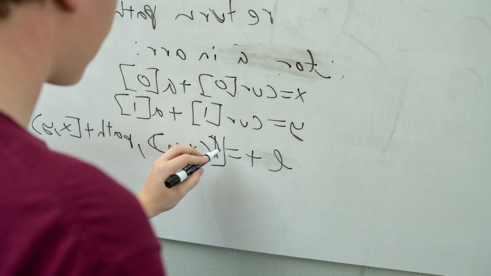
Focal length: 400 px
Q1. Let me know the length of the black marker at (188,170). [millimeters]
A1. About 115 millimeters.

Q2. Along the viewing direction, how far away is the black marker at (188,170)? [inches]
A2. About 28.2 inches.

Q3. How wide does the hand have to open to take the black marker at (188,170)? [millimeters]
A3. About 16 millimeters.

